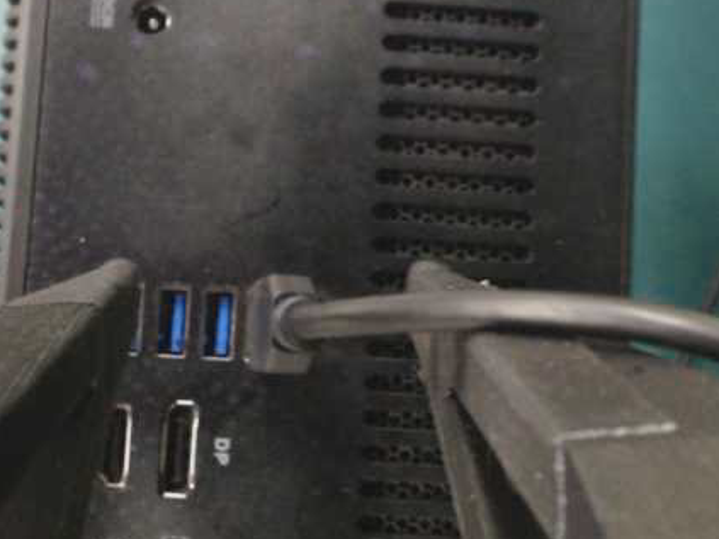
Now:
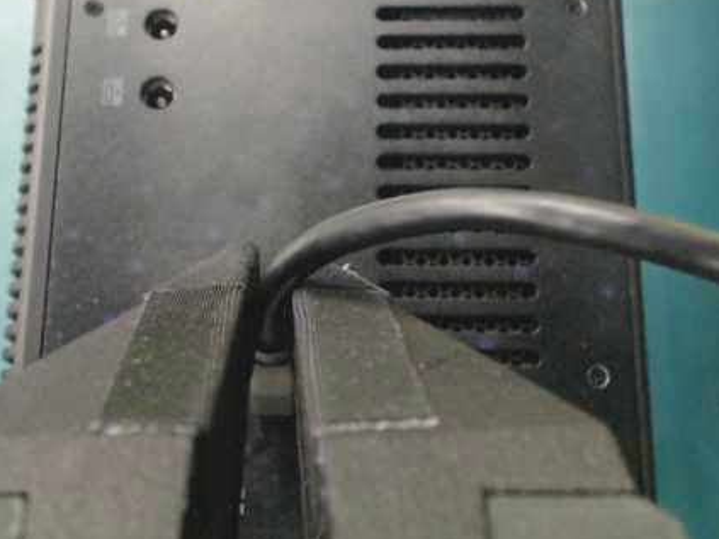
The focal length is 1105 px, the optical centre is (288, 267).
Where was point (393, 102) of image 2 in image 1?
[399, 44]
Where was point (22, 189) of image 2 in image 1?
[2, 111]
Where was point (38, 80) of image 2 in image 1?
out of view
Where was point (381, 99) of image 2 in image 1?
[387, 40]
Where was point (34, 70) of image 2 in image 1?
out of view
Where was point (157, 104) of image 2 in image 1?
[149, 27]
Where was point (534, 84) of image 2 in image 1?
[546, 34]
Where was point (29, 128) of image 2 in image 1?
[10, 44]
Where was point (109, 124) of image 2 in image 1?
[98, 48]
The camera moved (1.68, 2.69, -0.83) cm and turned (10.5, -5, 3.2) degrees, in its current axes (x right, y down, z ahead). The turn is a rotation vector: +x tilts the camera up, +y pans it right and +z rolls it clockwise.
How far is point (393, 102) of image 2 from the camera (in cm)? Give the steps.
In image 1: (399, 44)
Lens distortion: small
With the camera's turn undone = (399, 44) rotated by (-10.5, 5, -3.2) degrees = (487, 240)
Disparity in y = 240 - 102 = 138 px
Pixels from centre = 240 - 267 = -27 px
Depth = (focal length * move down - pixels from centre * move ahead) / disparity = (1105 * 2.69 - (-27) * (-0.83)) / 138 = (2972.45 - 22.41) / 138 = 2950.04 / 138 = 21.4 cm
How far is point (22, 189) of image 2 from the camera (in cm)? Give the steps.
In image 1: (2, 111)
Lens distortion: small
With the camera's turn undone = (2, 111) rotated by (-10.5, 5, -3.2) degrees = (102, 329)
Disparity in y = 329 - 189 = 140 px
Pixels from centre = 329 - 267 = 62 px
Depth = (focal length * move down - pixels from centre * move ahead) / disparity = (1105 * 2.69 - 62 * (-0.83)) / 140 = (2972.45 - (-51.46)) / 140 = 3023.91 / 140 = 21.6 cm
